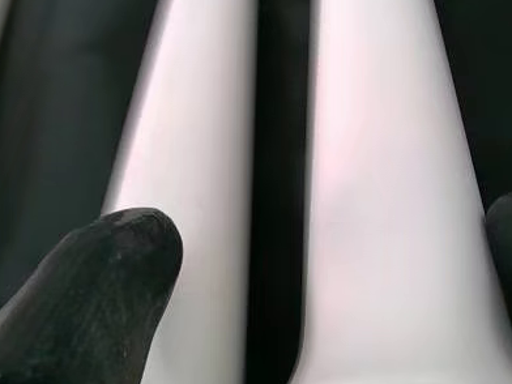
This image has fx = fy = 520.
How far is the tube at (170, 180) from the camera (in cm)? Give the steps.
Physical size: about 3.8 cm
Endpoints: (112, 180), (249, 180)
Apparent size = 249 - 112 = 137 px
Distance = focal length * physical size / apparent size = 520 * 3.8 / 137 = 14.4 cm
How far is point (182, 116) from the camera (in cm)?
14.7
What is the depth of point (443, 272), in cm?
9.0
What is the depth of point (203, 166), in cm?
13.6
